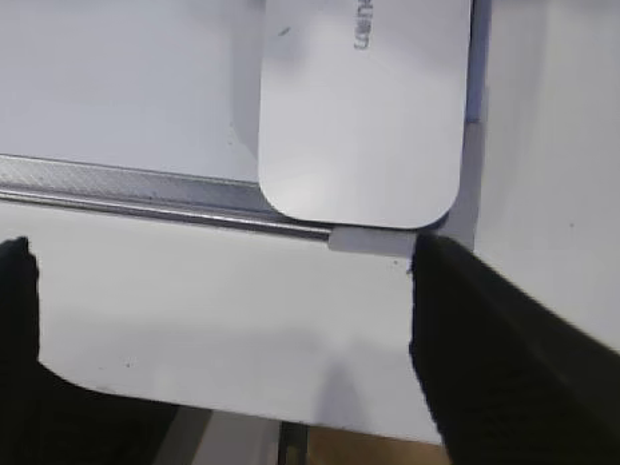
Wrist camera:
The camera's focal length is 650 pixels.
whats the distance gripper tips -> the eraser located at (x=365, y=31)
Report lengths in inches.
I estimate 4.5in.
